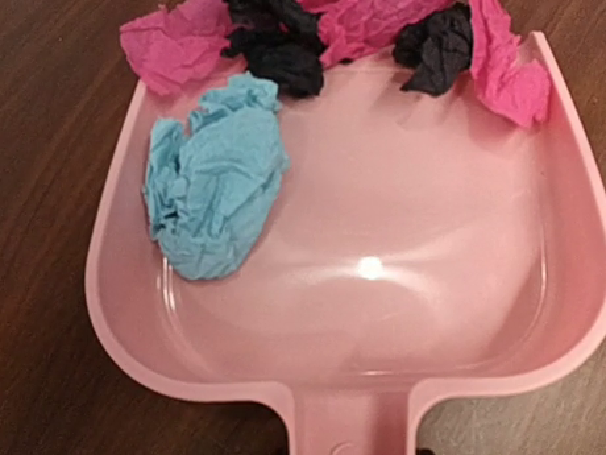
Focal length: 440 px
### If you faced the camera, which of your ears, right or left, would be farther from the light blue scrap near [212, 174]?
Left.

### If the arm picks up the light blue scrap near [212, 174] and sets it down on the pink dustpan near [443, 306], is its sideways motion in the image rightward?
Yes.

